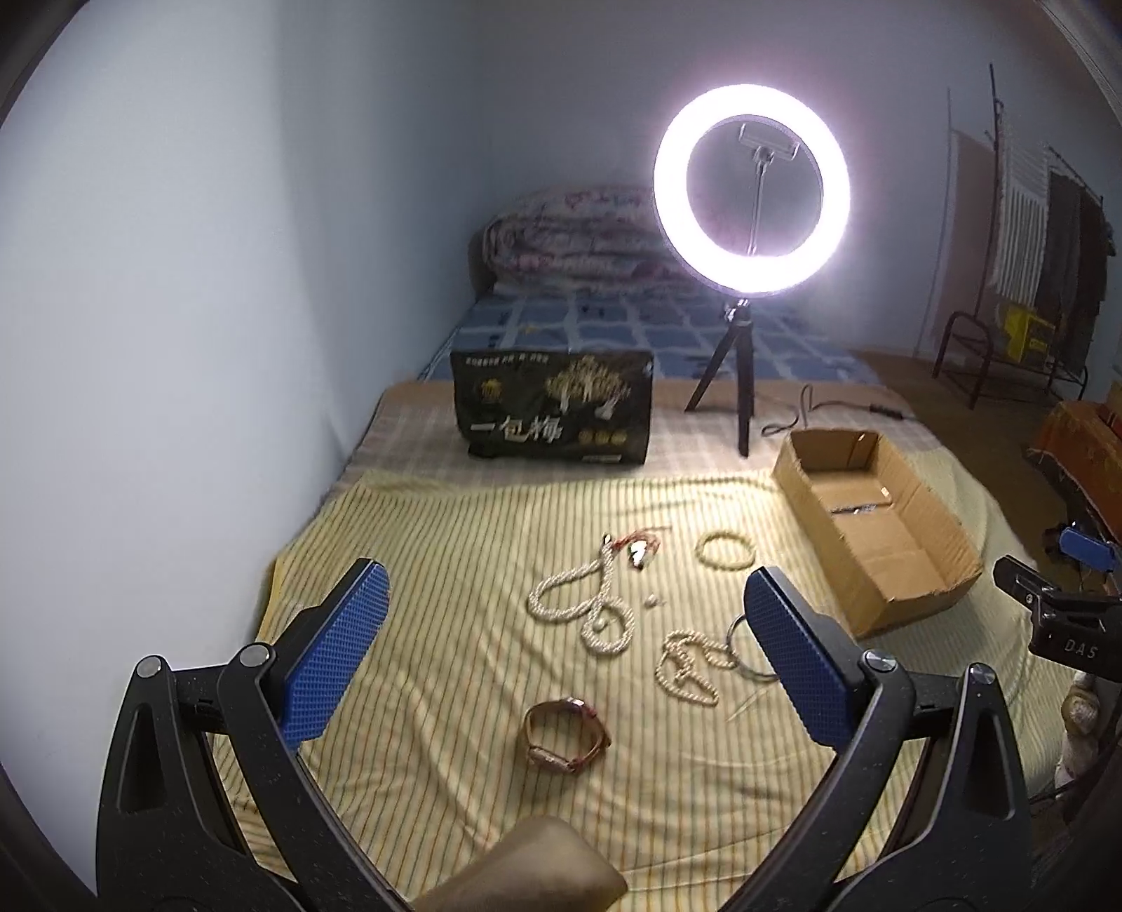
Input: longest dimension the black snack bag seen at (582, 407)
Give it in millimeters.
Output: I make the black snack bag seen at (582, 407) about 237 mm.
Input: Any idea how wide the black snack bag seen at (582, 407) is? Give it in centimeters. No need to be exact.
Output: 13 cm, roughly.
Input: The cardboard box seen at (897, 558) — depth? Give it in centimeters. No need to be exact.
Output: Around 36 cm.
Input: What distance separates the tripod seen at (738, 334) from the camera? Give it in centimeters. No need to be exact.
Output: It's 53 cm away.
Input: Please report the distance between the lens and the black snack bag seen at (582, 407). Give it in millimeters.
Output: 511 mm or so.
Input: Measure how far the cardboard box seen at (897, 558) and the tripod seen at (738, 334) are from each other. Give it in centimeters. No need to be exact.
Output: Roughly 35 cm.
